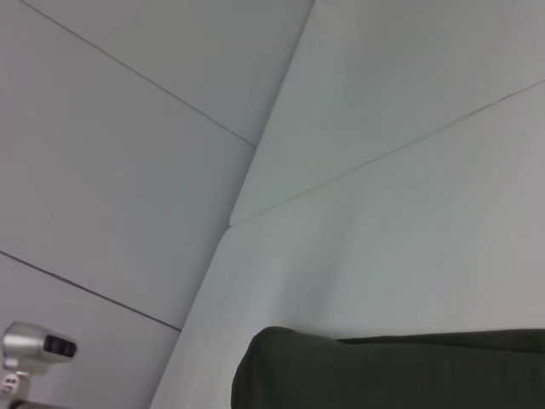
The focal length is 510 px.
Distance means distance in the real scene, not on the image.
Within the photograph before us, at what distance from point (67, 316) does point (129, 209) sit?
0.20 m

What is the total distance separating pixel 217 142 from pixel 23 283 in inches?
16.96

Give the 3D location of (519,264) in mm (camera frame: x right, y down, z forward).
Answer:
(156, 38, 338)

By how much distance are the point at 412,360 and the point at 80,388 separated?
0.64m

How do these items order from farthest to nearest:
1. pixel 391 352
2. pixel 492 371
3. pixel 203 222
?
pixel 203 222 > pixel 391 352 > pixel 492 371

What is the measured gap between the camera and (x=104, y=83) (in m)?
0.95

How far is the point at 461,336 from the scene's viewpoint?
34.8 cm

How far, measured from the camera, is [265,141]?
3.318ft

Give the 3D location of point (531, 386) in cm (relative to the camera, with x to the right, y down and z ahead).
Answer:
(14.0, 9.9, 28.7)

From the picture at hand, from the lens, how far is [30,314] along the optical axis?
2.670 ft

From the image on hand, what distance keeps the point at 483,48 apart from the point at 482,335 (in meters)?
0.30

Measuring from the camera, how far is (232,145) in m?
1.05

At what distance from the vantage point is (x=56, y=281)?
842 mm

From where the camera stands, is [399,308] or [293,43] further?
[293,43]

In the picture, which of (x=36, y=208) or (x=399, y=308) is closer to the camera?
(x=399, y=308)

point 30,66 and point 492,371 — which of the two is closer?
point 492,371

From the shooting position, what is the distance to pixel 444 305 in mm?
376

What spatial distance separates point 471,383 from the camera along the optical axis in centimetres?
32.3

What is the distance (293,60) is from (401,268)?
0.80 metres

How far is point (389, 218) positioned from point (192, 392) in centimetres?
39.9

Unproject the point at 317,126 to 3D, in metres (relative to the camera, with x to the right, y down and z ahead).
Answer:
(0.061, -0.123, 0.796)

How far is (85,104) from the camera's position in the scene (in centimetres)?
92.2

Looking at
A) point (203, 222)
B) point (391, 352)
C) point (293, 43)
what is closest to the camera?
point (391, 352)
